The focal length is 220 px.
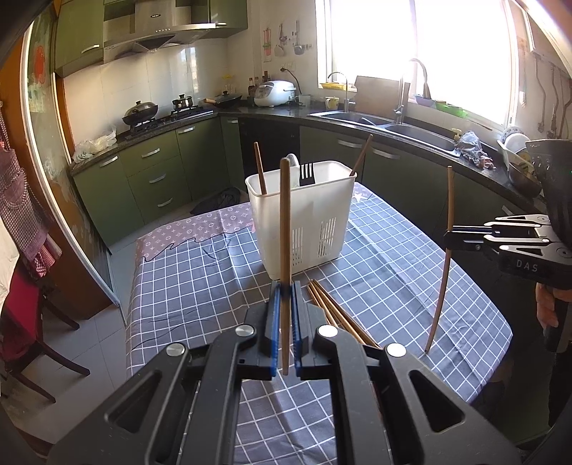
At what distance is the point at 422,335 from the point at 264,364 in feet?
0.95

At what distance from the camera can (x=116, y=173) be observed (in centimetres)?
118.1

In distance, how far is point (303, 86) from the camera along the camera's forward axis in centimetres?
148.2

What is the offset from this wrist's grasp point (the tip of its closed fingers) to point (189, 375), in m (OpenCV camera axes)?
(-0.033, 0.016, -0.069)

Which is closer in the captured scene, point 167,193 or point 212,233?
point 212,233

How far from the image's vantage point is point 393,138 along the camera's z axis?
734 mm

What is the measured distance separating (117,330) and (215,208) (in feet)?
4.09

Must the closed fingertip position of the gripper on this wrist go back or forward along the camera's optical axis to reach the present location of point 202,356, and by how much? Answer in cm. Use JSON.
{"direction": "back", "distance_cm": 6.1}

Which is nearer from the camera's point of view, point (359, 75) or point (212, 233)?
point (212, 233)

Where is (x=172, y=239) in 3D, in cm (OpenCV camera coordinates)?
(-24.2, 1.2, 43.4)

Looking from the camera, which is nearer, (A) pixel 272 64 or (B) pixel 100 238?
(B) pixel 100 238

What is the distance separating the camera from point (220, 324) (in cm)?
28.4

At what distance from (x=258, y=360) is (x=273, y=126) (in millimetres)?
1328

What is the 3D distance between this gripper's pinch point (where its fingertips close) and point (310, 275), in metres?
0.23

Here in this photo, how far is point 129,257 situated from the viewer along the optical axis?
1.39 meters

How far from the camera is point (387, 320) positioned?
0.27 meters

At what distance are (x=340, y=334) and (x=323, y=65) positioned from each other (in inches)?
72.00

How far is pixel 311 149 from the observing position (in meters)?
1.09

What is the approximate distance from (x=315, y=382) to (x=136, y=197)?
5.625ft

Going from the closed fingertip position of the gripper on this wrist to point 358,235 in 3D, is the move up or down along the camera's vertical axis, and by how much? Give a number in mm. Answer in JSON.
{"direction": "up", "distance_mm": 32}

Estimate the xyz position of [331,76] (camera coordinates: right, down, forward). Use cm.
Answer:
(36.3, -121.3, 135.1)

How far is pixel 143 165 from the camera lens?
132.1 cm

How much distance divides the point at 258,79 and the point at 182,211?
4.562 ft

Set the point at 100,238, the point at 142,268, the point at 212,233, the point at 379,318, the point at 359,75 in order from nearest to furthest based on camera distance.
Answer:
the point at 379,318, the point at 142,268, the point at 212,233, the point at 359,75, the point at 100,238

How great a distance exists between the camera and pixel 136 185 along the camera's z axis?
4.427 ft

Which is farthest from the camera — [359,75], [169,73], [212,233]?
[169,73]

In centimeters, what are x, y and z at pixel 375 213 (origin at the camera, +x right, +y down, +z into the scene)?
(21.2, -5.0, 47.9)
